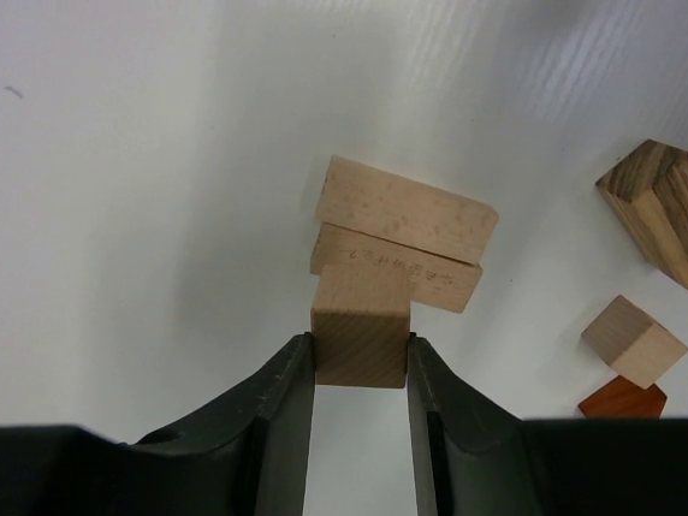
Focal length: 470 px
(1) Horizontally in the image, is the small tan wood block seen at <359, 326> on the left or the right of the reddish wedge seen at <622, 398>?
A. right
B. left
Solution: B
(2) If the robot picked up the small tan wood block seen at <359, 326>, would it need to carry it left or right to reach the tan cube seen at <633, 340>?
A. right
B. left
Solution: A
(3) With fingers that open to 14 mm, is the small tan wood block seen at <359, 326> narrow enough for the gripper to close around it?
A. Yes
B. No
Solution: B
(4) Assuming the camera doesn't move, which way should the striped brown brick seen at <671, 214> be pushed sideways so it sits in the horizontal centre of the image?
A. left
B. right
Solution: A
